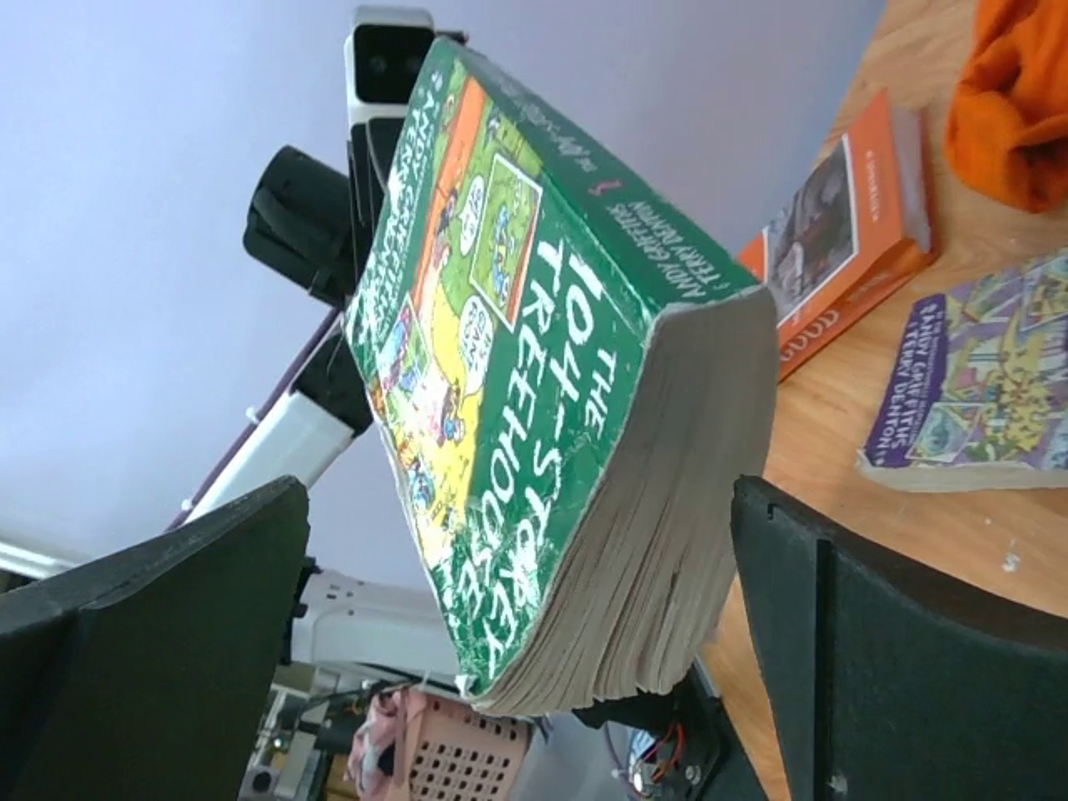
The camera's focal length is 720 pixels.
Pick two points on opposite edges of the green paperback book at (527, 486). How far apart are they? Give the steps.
Actual span: about 14.3 cm
Endpoints: (466, 692), (623, 166)
Span in the image = sqrt((623 - 466)^2 + (692 - 166)^2) = 549 px
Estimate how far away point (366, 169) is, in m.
0.356
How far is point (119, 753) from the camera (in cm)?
8.3
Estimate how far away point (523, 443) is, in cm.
17.3
